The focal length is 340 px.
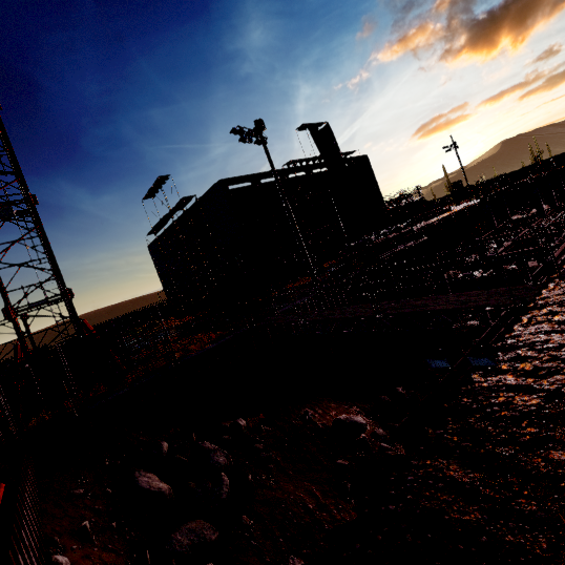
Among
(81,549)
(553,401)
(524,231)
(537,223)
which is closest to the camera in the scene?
(553,401)

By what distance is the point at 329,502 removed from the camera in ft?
37.1

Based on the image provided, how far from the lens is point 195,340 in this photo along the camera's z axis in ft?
59.4

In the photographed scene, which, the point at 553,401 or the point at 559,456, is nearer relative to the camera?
the point at 559,456

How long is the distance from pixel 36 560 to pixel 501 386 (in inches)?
379

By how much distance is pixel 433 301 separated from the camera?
1007cm

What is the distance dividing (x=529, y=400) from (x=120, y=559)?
10.1 metres

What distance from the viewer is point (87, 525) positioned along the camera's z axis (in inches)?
363

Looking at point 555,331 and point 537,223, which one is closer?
point 555,331

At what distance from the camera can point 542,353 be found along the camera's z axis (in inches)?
218

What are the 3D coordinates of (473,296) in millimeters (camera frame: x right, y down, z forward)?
(5206, 342, 9261)

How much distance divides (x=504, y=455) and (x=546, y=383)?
1524 mm

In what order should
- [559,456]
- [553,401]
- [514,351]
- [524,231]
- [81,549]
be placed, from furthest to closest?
[524,231]
[81,549]
[514,351]
[553,401]
[559,456]

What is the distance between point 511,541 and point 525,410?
76.1 inches

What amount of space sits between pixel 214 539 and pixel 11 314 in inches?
516

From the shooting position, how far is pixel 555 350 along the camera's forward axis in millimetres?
5492

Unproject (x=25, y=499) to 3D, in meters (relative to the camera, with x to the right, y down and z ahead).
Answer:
(-6.25, 5.22, 8.51)

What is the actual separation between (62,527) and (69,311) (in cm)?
1070

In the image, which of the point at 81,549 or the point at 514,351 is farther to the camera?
the point at 81,549

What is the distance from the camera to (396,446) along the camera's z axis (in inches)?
552

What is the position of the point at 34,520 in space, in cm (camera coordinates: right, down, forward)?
(-605, 573, 855)

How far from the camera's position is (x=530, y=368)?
5.29m

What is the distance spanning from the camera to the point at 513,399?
4735 mm
